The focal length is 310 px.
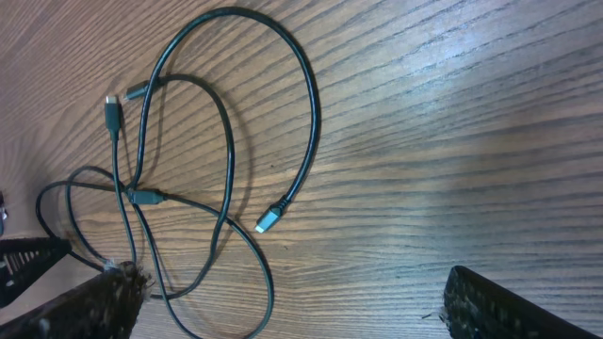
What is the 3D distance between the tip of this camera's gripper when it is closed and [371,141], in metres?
0.109

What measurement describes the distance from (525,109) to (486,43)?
0.036m

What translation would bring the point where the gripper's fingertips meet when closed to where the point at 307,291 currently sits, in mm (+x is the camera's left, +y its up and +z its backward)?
(-7, -59, -137)

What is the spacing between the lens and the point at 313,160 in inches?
7.95

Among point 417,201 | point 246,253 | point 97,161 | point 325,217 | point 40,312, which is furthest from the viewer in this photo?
point 97,161

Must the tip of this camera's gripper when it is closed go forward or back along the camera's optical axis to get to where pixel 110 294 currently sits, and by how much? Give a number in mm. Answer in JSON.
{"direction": "back", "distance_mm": 19}

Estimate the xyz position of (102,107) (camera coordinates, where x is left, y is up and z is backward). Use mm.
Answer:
(193, 59, -298)

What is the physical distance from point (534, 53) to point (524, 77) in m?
0.011

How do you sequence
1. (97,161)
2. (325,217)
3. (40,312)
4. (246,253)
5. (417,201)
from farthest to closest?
1. (97,161)
2. (246,253)
3. (325,217)
4. (417,201)
5. (40,312)

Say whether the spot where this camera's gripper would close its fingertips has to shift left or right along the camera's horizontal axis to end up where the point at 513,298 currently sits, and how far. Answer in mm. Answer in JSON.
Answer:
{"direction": "right", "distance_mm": 50}

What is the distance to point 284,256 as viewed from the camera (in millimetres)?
234

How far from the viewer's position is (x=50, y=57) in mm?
320

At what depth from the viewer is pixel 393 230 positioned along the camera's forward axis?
0.188 metres

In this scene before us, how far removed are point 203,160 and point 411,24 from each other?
7.00 inches

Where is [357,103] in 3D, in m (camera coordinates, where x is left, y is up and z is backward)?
(-0.034, 0.038, -0.179)

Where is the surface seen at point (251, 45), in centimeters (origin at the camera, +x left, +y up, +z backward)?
(3.2, 8.2, -20.3)

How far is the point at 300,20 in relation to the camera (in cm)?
18.3

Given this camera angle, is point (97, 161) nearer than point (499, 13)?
No

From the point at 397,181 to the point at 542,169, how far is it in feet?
0.225

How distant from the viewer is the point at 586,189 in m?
0.139

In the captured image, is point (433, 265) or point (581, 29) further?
point (433, 265)

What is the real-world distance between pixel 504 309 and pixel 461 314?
0.020 meters

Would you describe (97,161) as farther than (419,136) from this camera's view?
Yes

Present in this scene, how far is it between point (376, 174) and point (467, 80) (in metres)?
0.069

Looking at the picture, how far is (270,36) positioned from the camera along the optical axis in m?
0.194

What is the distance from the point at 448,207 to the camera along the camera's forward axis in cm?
16.9

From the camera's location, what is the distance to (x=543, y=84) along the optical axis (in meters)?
0.137
